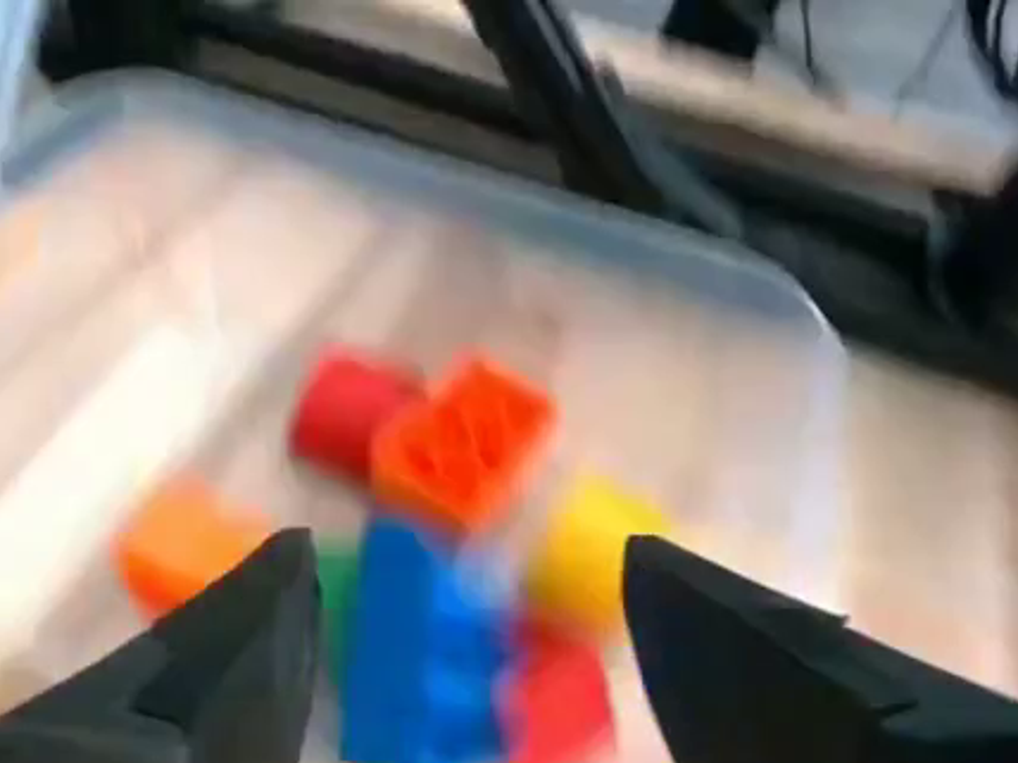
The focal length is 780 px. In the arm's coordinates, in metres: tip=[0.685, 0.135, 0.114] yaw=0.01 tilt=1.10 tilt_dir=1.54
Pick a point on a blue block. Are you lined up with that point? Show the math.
Blue block: pixel (429, 640)
Where the gripper would land if lowered vertically: (432, 732)
Offset right in the image: about -0.001 m
Offset up in the image: about 0.017 m
Image right, in the arm's axes = (cos(yaw), sin(yaw)) = (cos(0.01), sin(0.01)) = (1.000, 0.010)
Image up, in the arm's axes = (-sin(yaw), cos(yaw)) = (-0.010, 1.000)
Move = offset right * image right + offset up * image up = -0.001 * (1.000, 0.010) + 0.017 * (-0.010, 1.000) = (-0.001, 0.017) m
New position = tip + move = (0.685, 0.135) + (-0.001, 0.017) = (0.684, 0.152) m
Distance to move = sqrt((-0.001)^2 + 0.017^2) = 0.017 m
Lined up (within 0.02 m)? 0.017 < 0.02, so yes
